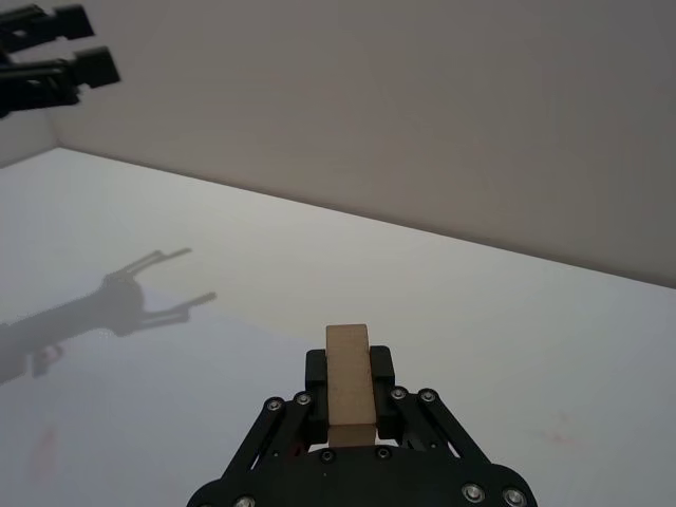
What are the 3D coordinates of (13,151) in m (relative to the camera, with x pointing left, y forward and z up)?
(0.528, 0.664, 0.165)

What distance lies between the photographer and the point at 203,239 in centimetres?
44.7

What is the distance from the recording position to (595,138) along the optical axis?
319mm

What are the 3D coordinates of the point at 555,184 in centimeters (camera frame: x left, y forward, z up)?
(-18.3, 35.1, 5.9)

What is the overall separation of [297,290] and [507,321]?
0.583 ft

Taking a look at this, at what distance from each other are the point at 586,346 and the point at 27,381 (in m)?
0.418

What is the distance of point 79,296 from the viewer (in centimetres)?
38.2

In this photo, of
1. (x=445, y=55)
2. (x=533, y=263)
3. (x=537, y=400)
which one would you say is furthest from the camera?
(x=533, y=263)

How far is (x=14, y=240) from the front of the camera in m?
0.469

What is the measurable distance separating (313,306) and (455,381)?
130mm

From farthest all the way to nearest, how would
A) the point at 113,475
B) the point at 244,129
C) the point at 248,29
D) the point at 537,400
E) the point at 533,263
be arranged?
the point at 244,129 > the point at 248,29 > the point at 533,263 > the point at 537,400 > the point at 113,475

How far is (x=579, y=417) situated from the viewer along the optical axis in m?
0.262

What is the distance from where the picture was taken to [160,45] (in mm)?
485

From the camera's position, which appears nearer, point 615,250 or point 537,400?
point 537,400

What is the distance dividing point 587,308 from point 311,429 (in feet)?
0.941

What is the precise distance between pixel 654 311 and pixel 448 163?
0.207 m

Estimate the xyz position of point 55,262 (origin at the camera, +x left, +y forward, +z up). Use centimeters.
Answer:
(29.6, 42.8, -0.9)

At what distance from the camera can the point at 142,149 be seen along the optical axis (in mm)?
608

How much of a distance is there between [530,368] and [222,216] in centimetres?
35.7

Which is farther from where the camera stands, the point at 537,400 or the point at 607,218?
the point at 607,218

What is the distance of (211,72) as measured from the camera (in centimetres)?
46.8

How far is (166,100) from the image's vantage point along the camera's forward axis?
1.737 ft
